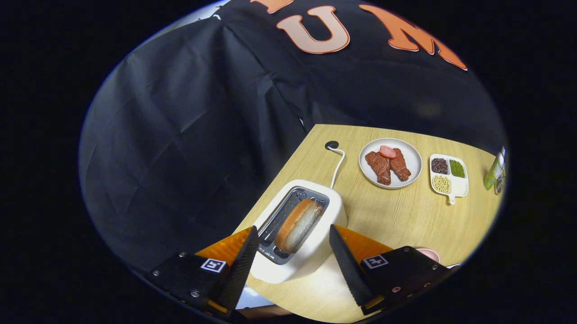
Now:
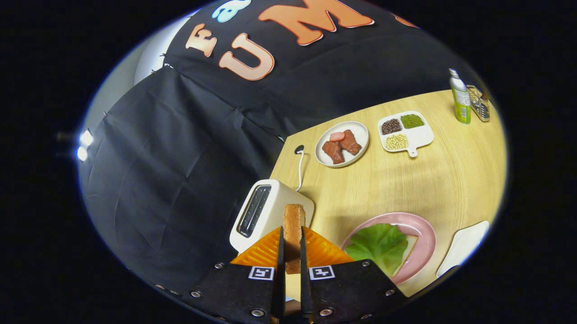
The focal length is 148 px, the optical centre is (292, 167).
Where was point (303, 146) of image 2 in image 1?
[336, 144]
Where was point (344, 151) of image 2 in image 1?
[392, 172]
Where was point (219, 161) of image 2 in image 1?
[225, 125]
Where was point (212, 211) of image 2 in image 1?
[196, 182]
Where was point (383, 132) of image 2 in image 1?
[432, 169]
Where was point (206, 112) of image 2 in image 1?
[234, 66]
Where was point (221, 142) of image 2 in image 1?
[236, 105]
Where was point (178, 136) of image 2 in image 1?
[190, 83]
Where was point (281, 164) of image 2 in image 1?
[304, 154]
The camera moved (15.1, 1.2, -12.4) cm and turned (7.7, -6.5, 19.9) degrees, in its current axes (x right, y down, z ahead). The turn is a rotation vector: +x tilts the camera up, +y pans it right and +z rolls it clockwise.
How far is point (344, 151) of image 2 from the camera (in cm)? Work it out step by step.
In image 1: (392, 172)
Lens distortion: too large to triangulate
Depth by eye ≈ 45.4 cm
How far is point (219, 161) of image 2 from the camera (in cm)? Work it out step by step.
In image 1: (225, 125)
Lens distortion: too large to triangulate
Depth by eye ≈ 86.3 cm
